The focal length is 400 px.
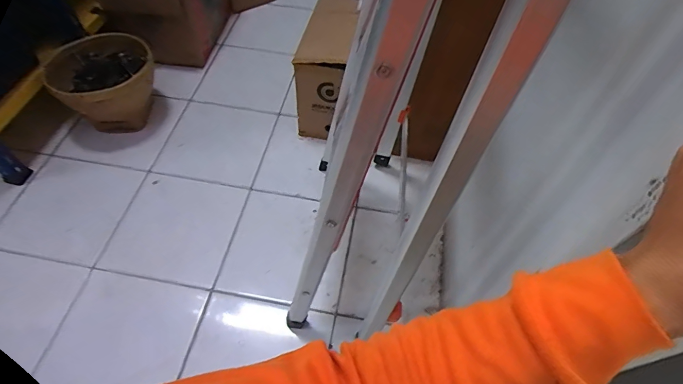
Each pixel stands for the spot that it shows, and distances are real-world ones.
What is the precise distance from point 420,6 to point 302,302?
586mm

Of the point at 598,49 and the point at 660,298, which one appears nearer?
the point at 660,298

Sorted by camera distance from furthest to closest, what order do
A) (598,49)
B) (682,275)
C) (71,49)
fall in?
(71,49) > (598,49) > (682,275)

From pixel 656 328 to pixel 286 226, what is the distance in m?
0.906

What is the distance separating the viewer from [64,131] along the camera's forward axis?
110.3 cm

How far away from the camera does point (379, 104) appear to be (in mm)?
373

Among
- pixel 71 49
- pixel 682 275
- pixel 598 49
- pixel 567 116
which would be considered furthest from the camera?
pixel 71 49

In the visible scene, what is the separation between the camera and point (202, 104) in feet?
4.253

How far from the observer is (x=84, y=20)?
1.238 m

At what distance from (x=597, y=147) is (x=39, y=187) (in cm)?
128.0

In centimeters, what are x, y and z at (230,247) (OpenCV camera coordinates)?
(-28.4, 14.3, 102.4)

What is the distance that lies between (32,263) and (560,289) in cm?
114.7

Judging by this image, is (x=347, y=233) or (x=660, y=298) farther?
(x=347, y=233)

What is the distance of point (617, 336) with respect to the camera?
207 millimetres

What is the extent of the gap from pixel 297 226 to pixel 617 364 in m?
0.863

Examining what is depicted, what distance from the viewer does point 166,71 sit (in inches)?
51.77

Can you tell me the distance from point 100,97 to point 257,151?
42.3 centimetres

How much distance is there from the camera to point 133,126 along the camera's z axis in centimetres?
118.8

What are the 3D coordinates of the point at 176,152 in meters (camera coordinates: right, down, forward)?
(-0.479, -0.114, 1.160)

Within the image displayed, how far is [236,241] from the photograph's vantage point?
3.370 feet

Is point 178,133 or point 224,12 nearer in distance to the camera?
point 178,133

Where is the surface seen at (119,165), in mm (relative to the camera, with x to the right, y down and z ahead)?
(-633, -76, 1141)

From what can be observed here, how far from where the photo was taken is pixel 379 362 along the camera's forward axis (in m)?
0.285
